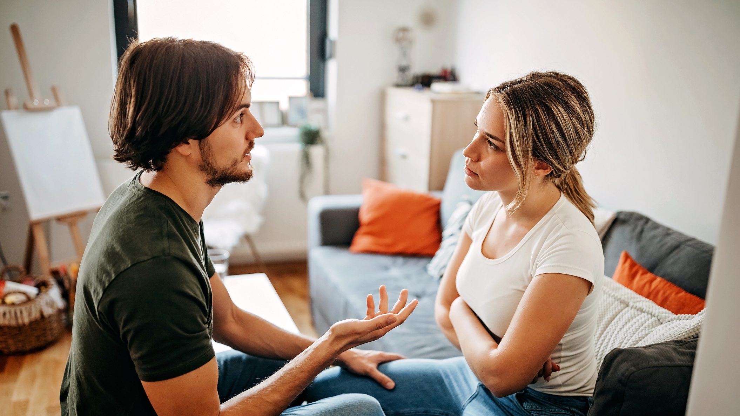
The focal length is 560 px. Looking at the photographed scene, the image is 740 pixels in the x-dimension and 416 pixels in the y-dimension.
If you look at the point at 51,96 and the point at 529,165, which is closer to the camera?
the point at 529,165

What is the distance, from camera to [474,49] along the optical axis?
3270mm

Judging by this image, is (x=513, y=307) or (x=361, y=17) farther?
(x=361, y=17)

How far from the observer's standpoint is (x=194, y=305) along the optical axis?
36.2 inches

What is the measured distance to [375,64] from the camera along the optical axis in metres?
3.54

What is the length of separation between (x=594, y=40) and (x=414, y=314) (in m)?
1.32

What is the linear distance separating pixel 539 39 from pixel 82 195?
7.72 feet

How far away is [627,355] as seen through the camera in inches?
39.4

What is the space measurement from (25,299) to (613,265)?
2.32 m

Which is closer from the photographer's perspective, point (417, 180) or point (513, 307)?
point (513, 307)

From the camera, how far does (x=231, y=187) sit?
10.1 feet

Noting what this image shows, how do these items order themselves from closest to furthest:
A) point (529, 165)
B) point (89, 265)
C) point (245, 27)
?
1. point (89, 265)
2. point (529, 165)
3. point (245, 27)

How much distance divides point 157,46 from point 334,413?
0.78 m

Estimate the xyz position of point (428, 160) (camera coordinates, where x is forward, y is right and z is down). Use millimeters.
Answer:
(2979, 311, -252)

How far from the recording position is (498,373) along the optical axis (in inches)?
43.8

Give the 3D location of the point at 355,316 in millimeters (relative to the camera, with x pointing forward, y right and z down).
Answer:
(2057, -52, 400)

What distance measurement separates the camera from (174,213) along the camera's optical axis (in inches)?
39.2

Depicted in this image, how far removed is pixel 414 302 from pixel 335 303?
1.20 meters

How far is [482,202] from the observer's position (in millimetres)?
1483

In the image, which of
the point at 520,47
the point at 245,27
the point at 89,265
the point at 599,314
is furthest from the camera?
the point at 245,27

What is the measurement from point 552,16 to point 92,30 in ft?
7.71

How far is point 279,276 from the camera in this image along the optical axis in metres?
3.47

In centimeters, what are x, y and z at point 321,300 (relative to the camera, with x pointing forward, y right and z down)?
(251, -22, 41)
